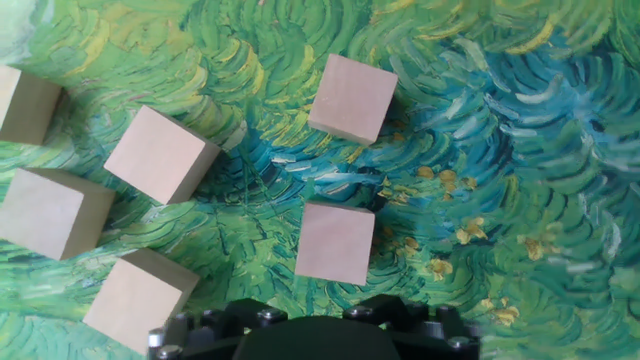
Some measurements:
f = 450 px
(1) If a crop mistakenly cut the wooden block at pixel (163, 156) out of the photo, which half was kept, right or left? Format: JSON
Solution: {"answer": "right"}
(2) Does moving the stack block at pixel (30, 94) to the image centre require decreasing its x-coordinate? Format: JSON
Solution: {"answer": "no"}
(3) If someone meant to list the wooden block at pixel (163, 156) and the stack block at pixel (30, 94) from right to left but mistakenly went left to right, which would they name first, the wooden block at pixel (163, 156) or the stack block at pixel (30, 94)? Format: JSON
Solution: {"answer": "the stack block"}
